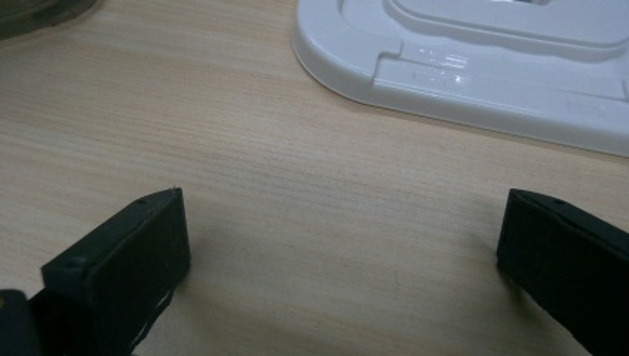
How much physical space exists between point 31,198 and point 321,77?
0.353 feet

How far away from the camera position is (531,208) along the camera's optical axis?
72 millimetres

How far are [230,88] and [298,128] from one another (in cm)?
3.3

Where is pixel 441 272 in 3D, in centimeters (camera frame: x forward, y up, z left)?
(9.4, -2.8, -3.7)

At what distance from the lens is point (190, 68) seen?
0.432 ft

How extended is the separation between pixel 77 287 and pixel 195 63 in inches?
4.18

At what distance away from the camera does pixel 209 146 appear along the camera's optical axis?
0.115 meters

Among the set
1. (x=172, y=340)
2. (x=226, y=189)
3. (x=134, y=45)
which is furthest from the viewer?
(x=134, y=45)

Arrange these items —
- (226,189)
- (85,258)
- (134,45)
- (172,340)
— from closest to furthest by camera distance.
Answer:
1. (85,258)
2. (172,340)
3. (226,189)
4. (134,45)

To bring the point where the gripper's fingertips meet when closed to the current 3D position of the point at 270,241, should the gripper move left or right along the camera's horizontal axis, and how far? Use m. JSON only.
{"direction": "left", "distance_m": 0.022}

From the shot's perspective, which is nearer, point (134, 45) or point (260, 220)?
point (260, 220)

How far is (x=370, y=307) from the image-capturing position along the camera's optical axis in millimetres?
90

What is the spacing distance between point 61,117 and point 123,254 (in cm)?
9.5

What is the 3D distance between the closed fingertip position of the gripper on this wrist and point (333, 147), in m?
0.017

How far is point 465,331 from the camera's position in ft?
0.286

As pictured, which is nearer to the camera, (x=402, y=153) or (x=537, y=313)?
(x=537, y=313)

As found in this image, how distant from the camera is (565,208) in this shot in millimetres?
69

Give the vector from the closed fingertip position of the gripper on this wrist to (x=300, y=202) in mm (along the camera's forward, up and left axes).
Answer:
(-8, -1, 13)

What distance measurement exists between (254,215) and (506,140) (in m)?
0.093

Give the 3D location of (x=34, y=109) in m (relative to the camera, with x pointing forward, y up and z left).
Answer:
(0.123, 0.026, 0.107)

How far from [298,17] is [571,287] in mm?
121

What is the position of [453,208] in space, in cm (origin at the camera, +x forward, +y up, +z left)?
(10.4, -1.0, -4.5)

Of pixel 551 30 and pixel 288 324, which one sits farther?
pixel 551 30

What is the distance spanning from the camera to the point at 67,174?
109 millimetres

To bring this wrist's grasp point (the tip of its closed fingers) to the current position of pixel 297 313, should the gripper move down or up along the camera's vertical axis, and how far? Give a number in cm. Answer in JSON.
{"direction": "down", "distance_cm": 3.1}

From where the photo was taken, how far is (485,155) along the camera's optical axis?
11.3 centimetres

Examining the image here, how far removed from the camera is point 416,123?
11.9cm
